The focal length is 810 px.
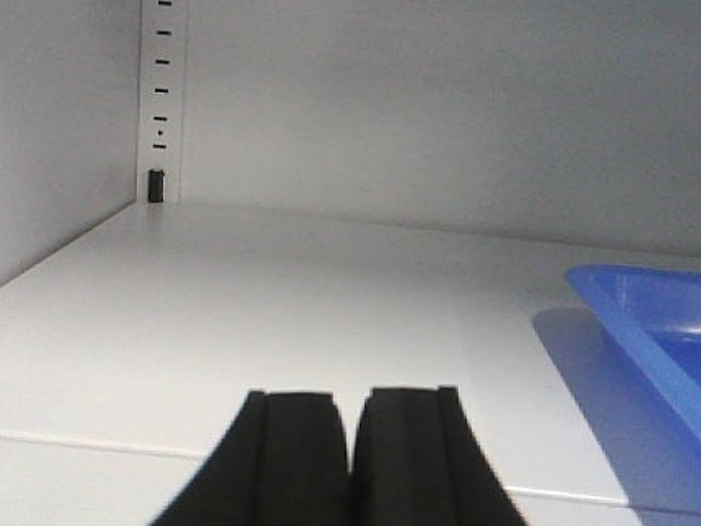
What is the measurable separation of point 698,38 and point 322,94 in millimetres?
257

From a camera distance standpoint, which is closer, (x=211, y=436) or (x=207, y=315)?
(x=211, y=436)

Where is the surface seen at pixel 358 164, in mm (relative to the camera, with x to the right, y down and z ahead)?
(6, -70, 574)

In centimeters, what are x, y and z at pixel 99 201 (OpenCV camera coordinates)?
(-15.4, -3.8, 49.8)

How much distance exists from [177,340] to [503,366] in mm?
135

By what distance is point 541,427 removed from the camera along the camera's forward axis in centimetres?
28.7

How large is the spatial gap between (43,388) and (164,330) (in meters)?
0.07

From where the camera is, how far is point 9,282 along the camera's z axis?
37.9 centimetres

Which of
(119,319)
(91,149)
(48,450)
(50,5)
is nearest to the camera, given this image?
(48,450)

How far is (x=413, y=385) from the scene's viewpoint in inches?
12.28

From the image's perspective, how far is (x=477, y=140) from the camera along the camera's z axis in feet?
1.86

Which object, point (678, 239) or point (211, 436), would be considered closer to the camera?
point (211, 436)

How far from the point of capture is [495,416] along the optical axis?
292mm

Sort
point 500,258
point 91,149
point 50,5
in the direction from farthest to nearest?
point 500,258
point 91,149
point 50,5

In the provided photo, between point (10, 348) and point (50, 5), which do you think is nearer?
point (10, 348)

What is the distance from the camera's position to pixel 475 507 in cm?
8.7

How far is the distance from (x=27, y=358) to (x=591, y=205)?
0.41 meters

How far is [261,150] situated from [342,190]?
2.51 inches

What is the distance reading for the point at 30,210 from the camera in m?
0.40

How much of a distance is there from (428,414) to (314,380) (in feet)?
0.68

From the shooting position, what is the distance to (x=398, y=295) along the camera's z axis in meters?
0.42

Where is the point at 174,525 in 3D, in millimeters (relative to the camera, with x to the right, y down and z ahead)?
(-17, 26, 81)

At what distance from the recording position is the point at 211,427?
26.4cm
